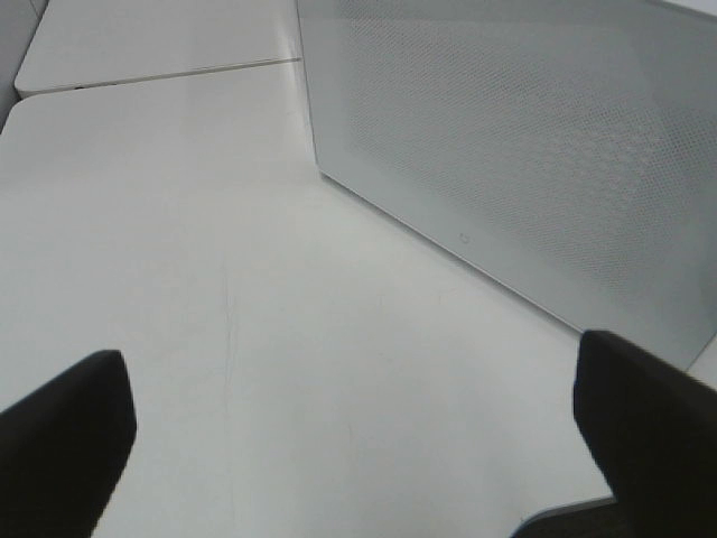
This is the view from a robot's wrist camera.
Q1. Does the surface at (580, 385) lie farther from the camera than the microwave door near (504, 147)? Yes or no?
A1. no

